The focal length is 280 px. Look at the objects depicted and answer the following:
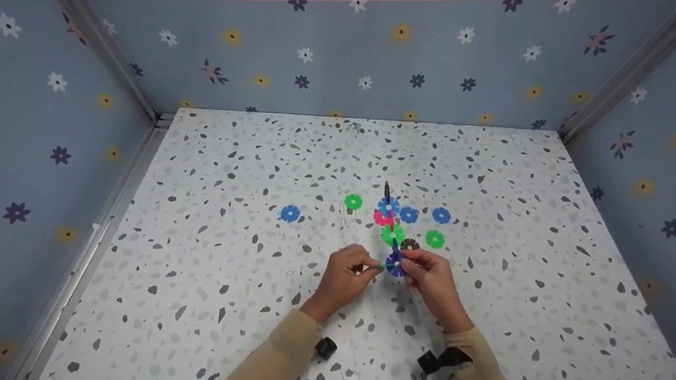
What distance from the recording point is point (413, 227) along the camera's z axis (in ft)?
2.051

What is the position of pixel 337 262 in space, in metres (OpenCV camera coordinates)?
(-0.014, 0.111, 0.447)

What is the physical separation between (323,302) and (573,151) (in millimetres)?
835

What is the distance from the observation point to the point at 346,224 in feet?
2.033

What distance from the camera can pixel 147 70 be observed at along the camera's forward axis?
70.0 centimetres

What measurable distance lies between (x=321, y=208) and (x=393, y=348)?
1.033 feet

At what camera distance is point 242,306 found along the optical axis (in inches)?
20.38

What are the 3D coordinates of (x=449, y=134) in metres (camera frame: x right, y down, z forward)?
(0.293, -0.168, 0.789)

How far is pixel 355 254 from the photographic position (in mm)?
458

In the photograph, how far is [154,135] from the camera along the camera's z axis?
755mm

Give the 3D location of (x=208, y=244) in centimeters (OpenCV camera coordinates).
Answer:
(-28.7, 10.6, 57.9)

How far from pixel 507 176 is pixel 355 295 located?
0.526m

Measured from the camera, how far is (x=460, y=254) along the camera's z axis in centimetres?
59.7

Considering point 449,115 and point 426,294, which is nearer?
point 426,294

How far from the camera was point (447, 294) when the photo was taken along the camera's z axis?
43.2cm

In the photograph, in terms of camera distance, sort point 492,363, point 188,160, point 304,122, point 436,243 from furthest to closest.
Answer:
point 304,122, point 188,160, point 436,243, point 492,363

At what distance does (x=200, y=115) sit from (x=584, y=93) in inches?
40.21

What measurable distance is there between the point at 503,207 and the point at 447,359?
1.316ft

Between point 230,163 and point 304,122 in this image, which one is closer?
point 230,163

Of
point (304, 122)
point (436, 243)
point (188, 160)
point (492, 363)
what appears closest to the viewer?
point (492, 363)

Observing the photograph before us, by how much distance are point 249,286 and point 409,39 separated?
631 mm

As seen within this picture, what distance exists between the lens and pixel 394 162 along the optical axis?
724 millimetres
